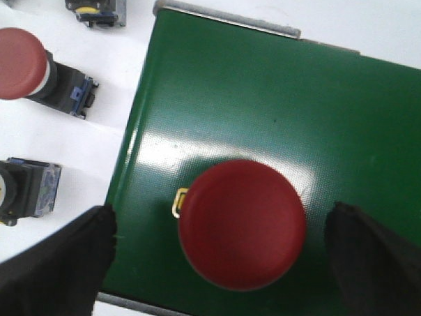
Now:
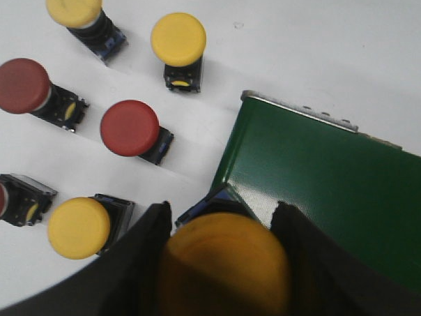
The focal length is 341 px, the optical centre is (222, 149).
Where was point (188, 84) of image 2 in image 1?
[96, 9]
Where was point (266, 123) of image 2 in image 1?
[186, 39]
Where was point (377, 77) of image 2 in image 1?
out of view
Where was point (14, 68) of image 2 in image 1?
out of view
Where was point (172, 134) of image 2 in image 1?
[90, 78]
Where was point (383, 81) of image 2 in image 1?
out of view
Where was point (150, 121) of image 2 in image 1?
[32, 52]
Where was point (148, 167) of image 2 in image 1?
[73, 122]
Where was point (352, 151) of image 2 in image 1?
[297, 64]
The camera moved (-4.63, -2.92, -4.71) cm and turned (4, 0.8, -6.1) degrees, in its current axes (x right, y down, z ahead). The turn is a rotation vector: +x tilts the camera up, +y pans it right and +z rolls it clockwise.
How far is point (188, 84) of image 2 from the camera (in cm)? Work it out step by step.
Match in image 1: (96, 9)
Lens distortion: small
Without the rotation = (96, 9) rotated by (-4, -0.8, 6.1) degrees = (108, 23)
Shift in x = 108 - 188 = -80 px
Pixels from centre = 108 - 222 = -114 px
Depth = (focal length × move right - pixels from centre × move ahead) / shift = (341 × (-4.63) - (-114) × (-4.71)) / (-80) = (-1578.83 - 536.94) / (-80) = -2115.77 / (-80) = 26.4 cm
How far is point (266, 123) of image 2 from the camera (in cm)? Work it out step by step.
Match in image 1: (186, 39)
Lens distortion: small
Without the rotation = (186, 39) rotated by (-4, -0.8, 6.1) degrees = (192, 61)
Shift in x = 192 - 266 = -74 px
Pixels from centre = 192 - 222 = -30 px
Depth = (focal length × move right - pixels from centre × move ahead) / shift = (341 × (-4.63) - (-30) × (-4.71)) / (-74) = (-1578.83 - 141.3) / (-74) = -1720.13 / (-74) = 23.2 cm
